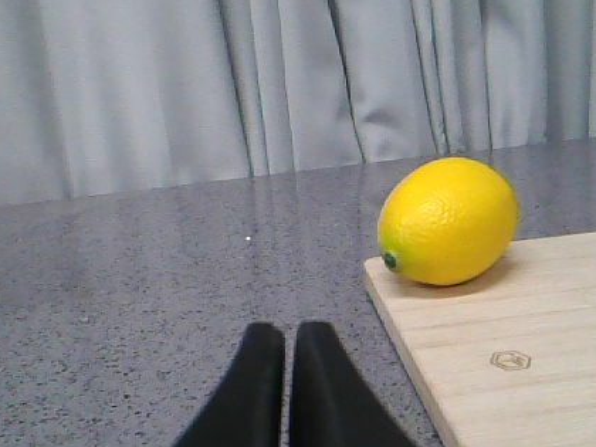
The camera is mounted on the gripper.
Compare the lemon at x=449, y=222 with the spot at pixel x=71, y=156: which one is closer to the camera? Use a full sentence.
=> In the depth comparison of the lemon at x=449, y=222 and the spot at pixel x=71, y=156, the closer one is the lemon at x=449, y=222.
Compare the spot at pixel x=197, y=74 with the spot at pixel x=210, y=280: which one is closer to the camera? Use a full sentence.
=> In the depth comparison of the spot at pixel x=197, y=74 and the spot at pixel x=210, y=280, the closer one is the spot at pixel x=210, y=280.
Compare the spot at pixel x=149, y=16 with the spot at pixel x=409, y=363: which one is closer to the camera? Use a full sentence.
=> In the depth comparison of the spot at pixel x=149, y=16 and the spot at pixel x=409, y=363, the closer one is the spot at pixel x=409, y=363.
